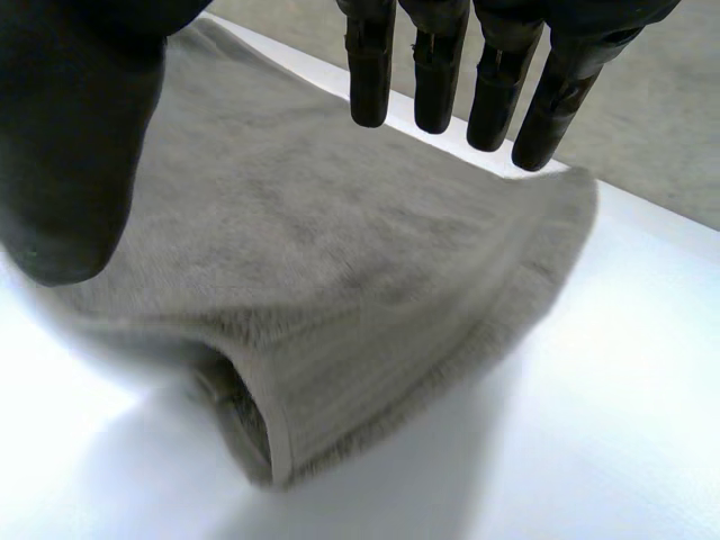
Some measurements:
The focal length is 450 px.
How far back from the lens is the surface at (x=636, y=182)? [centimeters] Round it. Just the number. 61
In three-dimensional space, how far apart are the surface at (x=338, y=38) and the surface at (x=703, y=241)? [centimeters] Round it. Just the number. 64
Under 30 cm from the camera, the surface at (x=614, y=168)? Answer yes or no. No.
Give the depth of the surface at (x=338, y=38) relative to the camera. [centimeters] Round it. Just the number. 78
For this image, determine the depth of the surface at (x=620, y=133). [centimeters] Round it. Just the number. 60
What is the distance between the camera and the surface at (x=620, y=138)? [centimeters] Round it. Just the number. 61
